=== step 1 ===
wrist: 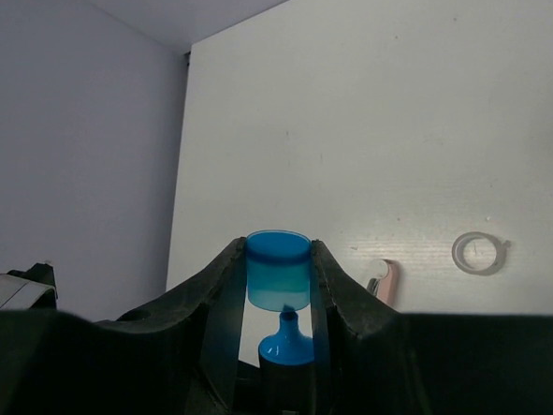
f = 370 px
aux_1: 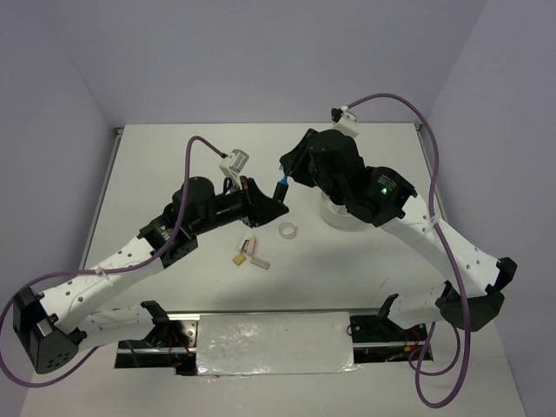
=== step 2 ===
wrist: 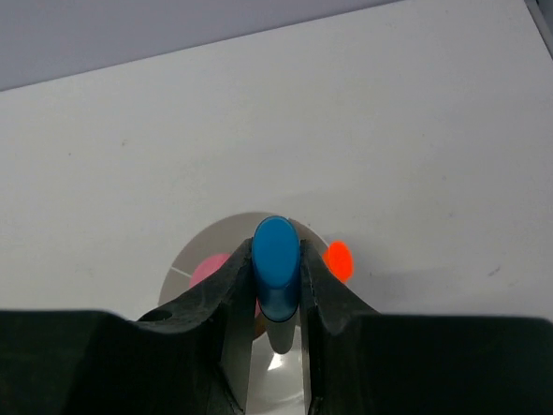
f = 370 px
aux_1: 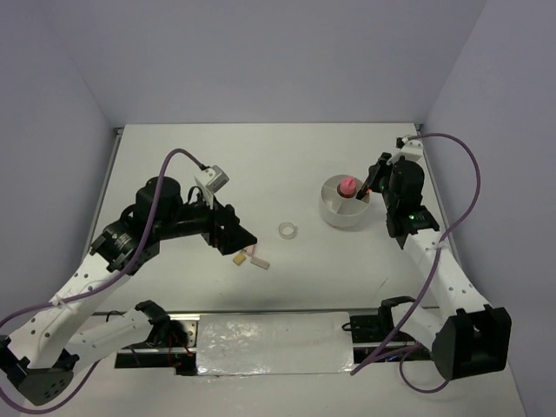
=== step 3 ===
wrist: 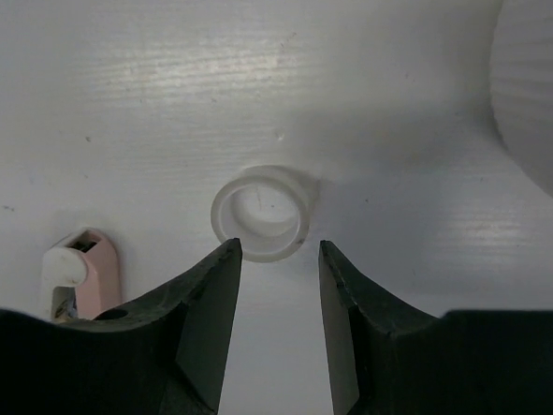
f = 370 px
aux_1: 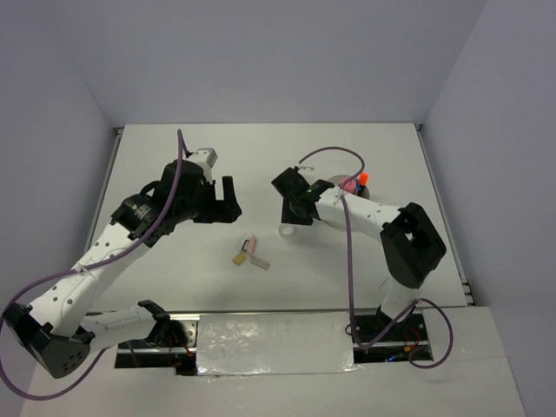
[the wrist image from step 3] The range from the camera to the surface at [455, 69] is 16.5 centimetres.
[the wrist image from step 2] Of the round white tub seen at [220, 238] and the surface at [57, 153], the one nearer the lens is the round white tub seen at [220, 238].
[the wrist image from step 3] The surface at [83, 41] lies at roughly 18.8 centimetres from the camera.
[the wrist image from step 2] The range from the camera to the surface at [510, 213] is 33.8 centimetres.
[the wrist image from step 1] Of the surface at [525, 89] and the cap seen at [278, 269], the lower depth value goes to the cap seen at [278, 269].
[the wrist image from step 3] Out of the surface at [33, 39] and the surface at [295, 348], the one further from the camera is the surface at [295, 348].
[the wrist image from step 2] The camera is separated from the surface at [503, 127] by 37.1 centimetres.
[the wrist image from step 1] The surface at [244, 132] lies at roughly 70.0 centimetres from the camera.
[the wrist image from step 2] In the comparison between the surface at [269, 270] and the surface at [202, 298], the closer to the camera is the surface at [202, 298].
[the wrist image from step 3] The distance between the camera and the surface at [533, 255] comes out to 19.2 centimetres.
